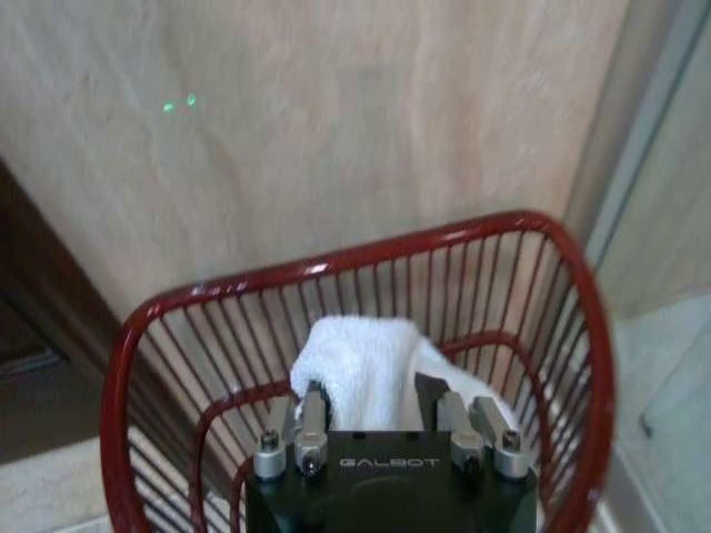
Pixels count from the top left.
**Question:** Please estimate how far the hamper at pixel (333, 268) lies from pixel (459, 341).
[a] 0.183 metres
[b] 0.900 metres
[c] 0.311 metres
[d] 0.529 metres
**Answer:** [a] 0.183 metres

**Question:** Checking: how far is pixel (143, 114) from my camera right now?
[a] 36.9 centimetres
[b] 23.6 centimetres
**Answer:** [b] 23.6 centimetres

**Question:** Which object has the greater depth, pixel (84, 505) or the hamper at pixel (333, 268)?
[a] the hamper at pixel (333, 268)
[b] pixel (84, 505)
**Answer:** [b] pixel (84, 505)

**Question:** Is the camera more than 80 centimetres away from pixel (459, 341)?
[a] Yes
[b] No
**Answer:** [b] No

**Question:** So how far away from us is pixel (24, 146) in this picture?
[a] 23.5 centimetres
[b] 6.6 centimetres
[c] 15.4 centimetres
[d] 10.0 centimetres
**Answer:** [a] 23.5 centimetres

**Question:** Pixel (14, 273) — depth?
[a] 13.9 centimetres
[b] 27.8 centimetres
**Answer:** [b] 27.8 centimetres

